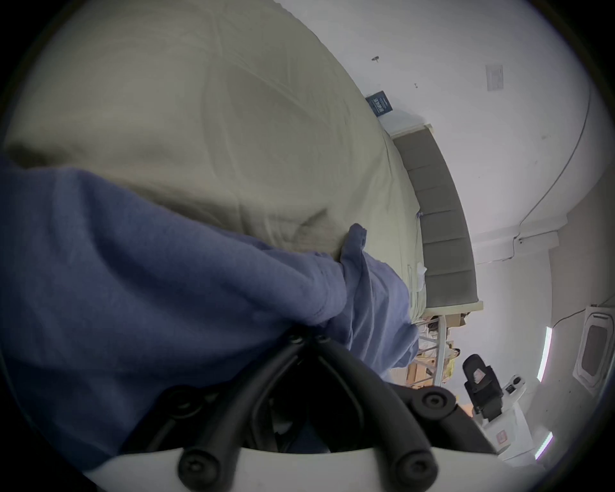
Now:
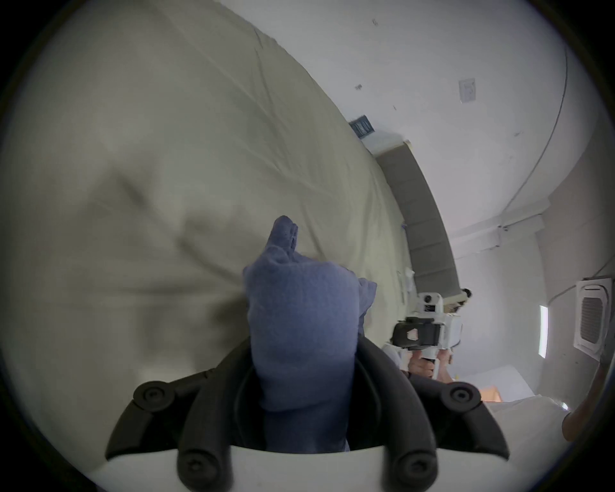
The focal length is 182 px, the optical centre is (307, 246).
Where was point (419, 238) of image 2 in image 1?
[434, 232]
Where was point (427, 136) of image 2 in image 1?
[451, 123]
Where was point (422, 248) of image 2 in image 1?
[437, 244]
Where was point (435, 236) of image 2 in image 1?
[453, 232]
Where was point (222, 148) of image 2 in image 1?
out of view
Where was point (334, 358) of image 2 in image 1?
moved
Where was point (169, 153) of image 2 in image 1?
out of view
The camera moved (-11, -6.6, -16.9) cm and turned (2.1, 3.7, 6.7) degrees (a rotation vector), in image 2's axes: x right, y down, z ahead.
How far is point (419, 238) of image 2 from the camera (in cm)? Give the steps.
Match in image 1: (434, 232)
Lens distortion: too large to triangulate
Depth by eye ≈ 99.8 cm
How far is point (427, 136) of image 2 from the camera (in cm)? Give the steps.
Match in image 1: (451, 123)
Lens distortion: too large to triangulate
Depth by eye ≈ 110.1 cm
